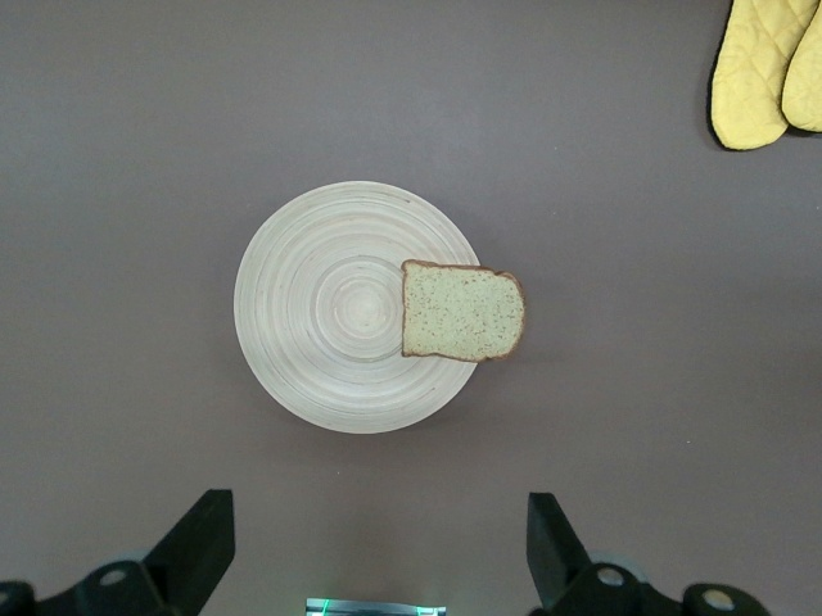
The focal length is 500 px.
Input: After a 0.3m push forward along its pointing axis, is the end effector still shy of the bread?
A: Yes B: No
Output: A: Yes
Input: Across and up/down, how far is the bread from where the TCP is pointing?
A: 0.065m to the left; 0.032m up B: 0.065m to the right; 0.032m up C: 0.065m to the right; 0.032m down D: 0.065m to the left; 0.032m down
Output: B: 0.065m to the right; 0.032m up
